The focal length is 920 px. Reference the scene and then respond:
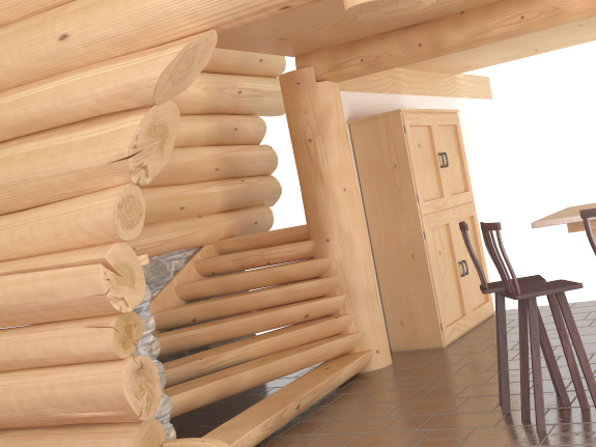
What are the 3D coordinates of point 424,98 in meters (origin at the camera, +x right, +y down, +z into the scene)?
(1.59, -1.58, 11.60)

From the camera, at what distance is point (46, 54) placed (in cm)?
581

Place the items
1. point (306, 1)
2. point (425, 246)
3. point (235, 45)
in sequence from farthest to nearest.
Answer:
point (425, 246), point (235, 45), point (306, 1)

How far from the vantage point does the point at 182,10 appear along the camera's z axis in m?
5.31

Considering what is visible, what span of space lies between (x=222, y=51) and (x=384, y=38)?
2103 mm

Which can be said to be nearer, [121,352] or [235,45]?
[121,352]

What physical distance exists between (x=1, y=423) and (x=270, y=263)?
10.7ft

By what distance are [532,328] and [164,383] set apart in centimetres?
245

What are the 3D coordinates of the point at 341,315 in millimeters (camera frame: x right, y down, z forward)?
(404, 859, 8589)

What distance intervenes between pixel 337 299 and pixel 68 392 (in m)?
3.27

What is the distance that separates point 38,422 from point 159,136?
2122 millimetres

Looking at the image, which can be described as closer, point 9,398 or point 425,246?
point 9,398

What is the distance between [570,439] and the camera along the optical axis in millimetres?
5471

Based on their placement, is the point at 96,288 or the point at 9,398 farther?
the point at 9,398

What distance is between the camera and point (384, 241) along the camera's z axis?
9.37 metres

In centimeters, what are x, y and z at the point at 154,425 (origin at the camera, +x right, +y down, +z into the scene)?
(-94, 132, 601)

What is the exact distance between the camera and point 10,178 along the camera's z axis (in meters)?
6.12

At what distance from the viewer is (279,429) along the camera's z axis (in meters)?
6.98

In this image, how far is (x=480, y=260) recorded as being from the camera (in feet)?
35.0

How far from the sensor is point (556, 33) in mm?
10558

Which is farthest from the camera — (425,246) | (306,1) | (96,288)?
(425,246)

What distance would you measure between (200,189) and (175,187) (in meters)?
0.35

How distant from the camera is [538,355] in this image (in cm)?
575
